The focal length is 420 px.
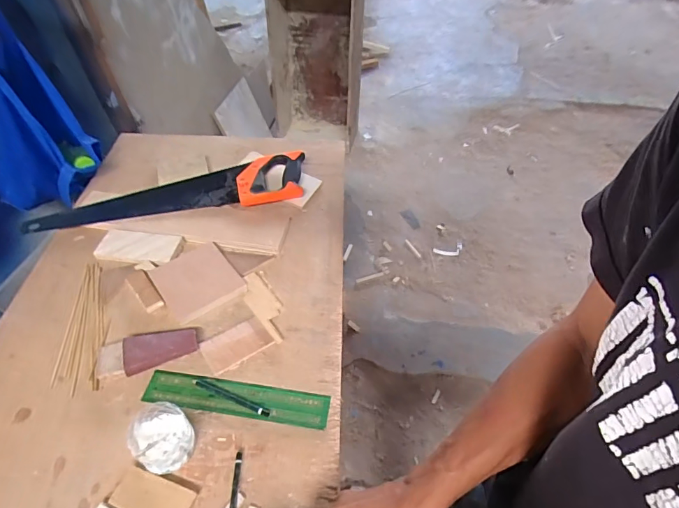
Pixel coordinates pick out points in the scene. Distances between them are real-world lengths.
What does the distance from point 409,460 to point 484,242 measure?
96.2 centimetres

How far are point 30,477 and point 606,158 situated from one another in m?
2.435

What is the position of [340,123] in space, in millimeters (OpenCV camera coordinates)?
(6, -736, 2365)

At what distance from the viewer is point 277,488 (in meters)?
0.508

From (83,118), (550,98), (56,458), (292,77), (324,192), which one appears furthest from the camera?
(550,98)

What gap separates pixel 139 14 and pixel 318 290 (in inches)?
42.73

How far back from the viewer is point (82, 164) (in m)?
0.833

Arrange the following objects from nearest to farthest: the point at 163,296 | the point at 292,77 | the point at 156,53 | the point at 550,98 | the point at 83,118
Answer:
1. the point at 163,296
2. the point at 83,118
3. the point at 156,53
4. the point at 292,77
5. the point at 550,98

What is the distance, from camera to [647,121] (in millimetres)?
2201

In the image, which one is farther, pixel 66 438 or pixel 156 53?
pixel 156 53

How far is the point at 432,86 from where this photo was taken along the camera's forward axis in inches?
104.18

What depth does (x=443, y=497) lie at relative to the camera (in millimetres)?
403

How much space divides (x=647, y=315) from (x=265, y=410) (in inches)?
17.88

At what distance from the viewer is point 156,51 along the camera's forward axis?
1.314 m

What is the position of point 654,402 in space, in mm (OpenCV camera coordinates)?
(171, 81, 228)

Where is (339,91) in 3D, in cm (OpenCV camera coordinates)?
(-0.2, -84.7, 219.3)

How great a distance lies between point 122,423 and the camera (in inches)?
21.67

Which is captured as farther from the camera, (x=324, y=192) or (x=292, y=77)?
(x=292, y=77)

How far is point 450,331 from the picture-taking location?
152.7cm

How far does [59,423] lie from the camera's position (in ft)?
1.801

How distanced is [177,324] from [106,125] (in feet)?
2.575

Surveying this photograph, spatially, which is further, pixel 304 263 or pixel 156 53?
pixel 156 53

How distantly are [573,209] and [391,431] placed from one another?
4.273ft
